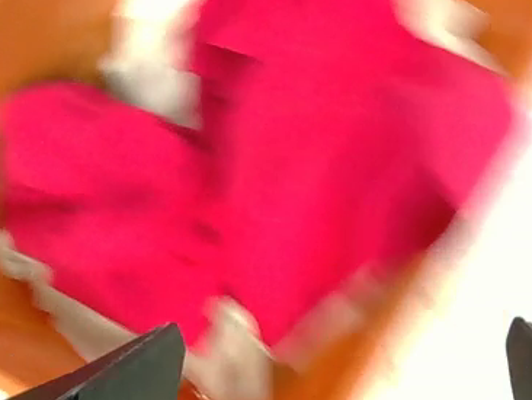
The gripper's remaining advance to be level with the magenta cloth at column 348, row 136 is 19cm.
